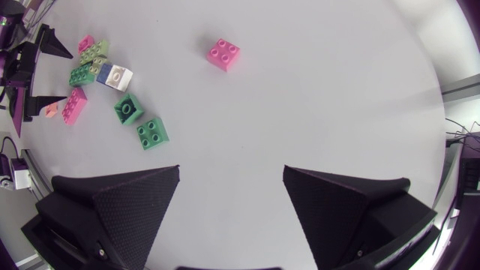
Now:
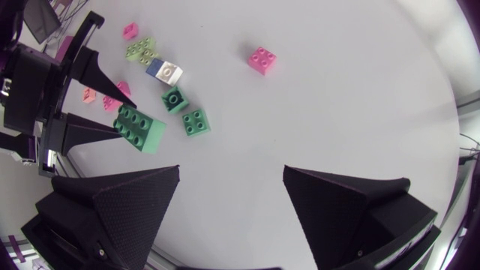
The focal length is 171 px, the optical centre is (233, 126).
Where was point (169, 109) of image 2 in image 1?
[122, 121]
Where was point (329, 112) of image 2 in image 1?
[305, 108]
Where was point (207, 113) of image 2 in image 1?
[164, 121]
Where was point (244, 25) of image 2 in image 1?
[202, 15]
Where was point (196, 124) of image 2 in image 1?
[152, 136]
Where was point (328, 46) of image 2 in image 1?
[300, 33]
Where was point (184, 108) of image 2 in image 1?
[139, 118]
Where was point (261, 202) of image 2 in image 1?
[234, 215]
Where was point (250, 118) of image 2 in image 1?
[212, 124]
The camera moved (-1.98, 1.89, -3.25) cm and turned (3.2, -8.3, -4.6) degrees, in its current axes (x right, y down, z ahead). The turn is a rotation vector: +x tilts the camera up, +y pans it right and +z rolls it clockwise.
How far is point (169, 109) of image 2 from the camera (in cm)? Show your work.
Same point in image 1: (122, 121)
Lens distortion: too large to triangulate
Depth ≈ 24.2 cm
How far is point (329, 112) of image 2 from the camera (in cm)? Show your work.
Same point in image 1: (305, 108)
Lens distortion: too large to triangulate
Depth ≈ 23.0 cm
